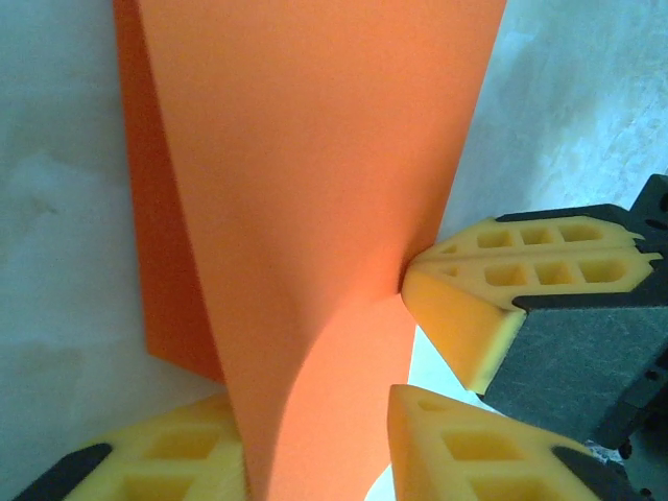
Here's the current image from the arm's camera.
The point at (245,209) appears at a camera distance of 71 mm.
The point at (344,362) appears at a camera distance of 121 mm.
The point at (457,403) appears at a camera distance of 80 mm.
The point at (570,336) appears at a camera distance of 99 mm.
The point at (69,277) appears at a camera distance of 63 mm.
